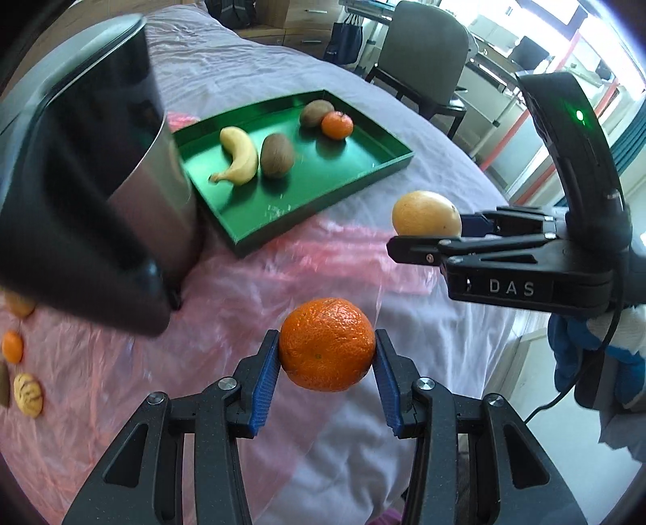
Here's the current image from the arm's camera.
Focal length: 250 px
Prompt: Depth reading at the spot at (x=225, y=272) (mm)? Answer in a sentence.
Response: By my estimate, the spot at (x=225, y=272) is 211 millimeters from the camera.

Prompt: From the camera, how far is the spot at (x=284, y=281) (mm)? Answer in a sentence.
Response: By my estimate, the spot at (x=284, y=281) is 219 millimeters from the camera.

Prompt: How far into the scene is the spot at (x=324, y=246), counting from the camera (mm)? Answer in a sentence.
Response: From the viewpoint of this photo, the spot at (x=324, y=246) is 238 millimeters away.

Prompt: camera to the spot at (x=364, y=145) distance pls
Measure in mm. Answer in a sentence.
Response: The distance between the lens and the spot at (x=364, y=145) is 358 millimeters.

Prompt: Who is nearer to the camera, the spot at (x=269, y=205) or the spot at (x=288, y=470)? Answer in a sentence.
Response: Measured from the camera, the closer of the spot at (x=269, y=205) and the spot at (x=288, y=470) is the spot at (x=288, y=470).

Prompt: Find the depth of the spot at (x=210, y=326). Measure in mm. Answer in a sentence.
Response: The camera sees the spot at (x=210, y=326) at a depth of 195 millimeters.

